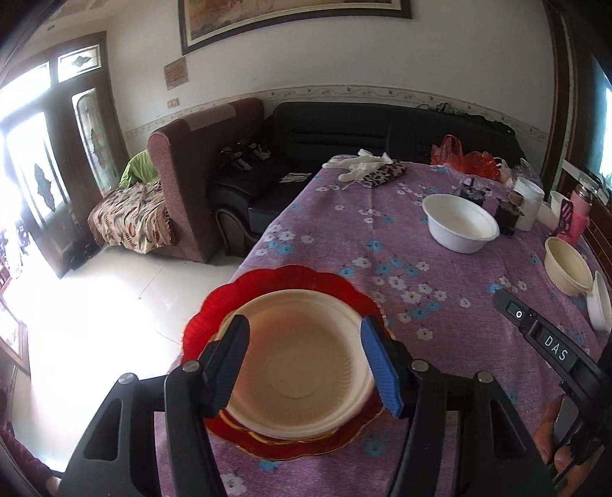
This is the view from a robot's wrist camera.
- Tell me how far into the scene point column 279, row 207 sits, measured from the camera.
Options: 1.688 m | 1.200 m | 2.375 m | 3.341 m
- 1.200 m
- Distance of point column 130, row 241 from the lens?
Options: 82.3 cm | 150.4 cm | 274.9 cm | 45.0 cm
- 150.4 cm
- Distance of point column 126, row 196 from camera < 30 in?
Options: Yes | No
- No
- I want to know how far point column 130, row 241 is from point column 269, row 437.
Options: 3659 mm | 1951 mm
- 1951 mm
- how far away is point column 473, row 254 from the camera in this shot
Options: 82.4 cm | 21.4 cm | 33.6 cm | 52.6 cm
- 33.6 cm
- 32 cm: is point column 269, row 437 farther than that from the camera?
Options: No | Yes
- No
